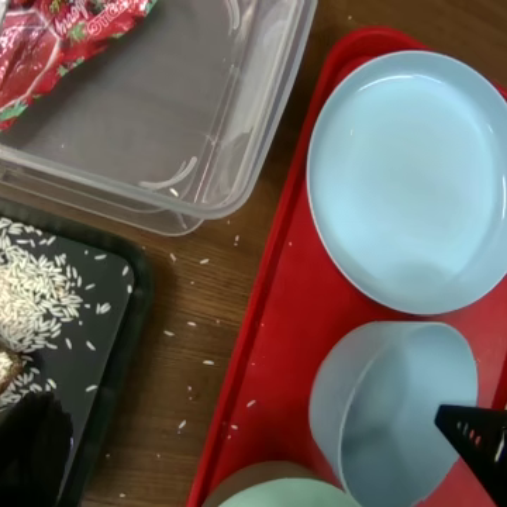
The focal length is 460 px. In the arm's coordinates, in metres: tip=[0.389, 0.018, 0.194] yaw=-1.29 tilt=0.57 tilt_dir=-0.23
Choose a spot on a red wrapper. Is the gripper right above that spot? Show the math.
Red wrapper: at (57, 33)
Going straight down, the gripper lands at: (191, 317)
Error right in the picture ~ -0.077 m
Error up in the picture ~ 0.161 m
Picture right, in the arm's axes = (cos(yaw), sin(yaw)) = (cos(-1.29), sin(-1.29)) = (0.277, -0.961)
Picture up, in the arm's axes = (-sin(yaw), cos(yaw)) = (0.961, 0.277)
Move = error right * picture right + error up * picture up = -0.077 * (0.277, -0.961) + 0.161 * (0.961, 0.277) = (0.133, 0.119) m
Target = tip + move = (0.389, 0.018) + (0.133, 0.119) = (0.522, 0.137) m
Distance to move = sqrt(0.133**2 + 0.119**2) = 0.178 m
Lined up (within 0.02 m)? 0.178 >= 0.02, so no
